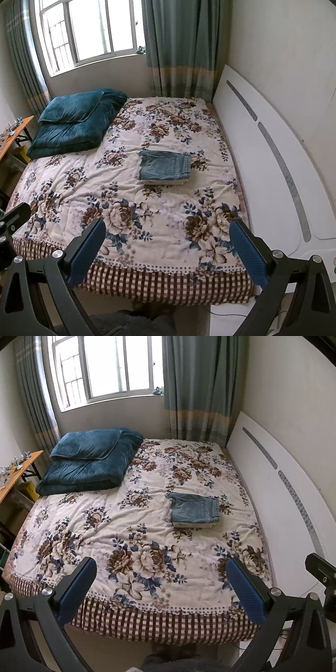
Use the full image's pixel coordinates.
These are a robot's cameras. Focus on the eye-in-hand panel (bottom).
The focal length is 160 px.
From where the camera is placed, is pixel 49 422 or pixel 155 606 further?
pixel 49 422

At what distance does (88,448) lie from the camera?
1213 mm

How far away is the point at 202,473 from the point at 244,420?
28.69 inches

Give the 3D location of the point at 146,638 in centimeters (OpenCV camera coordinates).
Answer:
(-8.3, 56.8, 48.9)

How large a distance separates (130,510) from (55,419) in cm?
200.6

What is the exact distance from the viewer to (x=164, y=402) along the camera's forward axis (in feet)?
4.95

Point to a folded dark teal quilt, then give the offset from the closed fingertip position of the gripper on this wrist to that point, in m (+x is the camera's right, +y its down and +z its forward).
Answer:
(89, 460), offset (-0.652, -0.425, 1.072)

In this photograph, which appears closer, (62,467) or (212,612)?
(212,612)

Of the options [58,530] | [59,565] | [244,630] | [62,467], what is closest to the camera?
[244,630]

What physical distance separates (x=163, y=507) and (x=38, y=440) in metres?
2.33

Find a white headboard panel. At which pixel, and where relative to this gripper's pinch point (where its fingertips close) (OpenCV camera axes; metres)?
(288, 501), offset (0.694, -0.068, 0.578)

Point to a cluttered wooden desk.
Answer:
[4, 488]

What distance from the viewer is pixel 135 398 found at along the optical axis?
154.3 cm

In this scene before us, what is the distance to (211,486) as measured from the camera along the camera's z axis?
117.9 centimetres

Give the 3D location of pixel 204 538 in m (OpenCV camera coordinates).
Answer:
(0.201, 0.193, 0.853)

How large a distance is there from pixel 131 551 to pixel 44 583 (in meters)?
0.56

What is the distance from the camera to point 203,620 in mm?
545

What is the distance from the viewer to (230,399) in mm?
1329

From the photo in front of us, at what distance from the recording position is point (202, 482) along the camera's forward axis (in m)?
1.21

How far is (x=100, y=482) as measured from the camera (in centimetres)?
110.0

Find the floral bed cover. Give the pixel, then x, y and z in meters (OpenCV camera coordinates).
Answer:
(118, 532), at (-0.283, 0.163, 0.860)
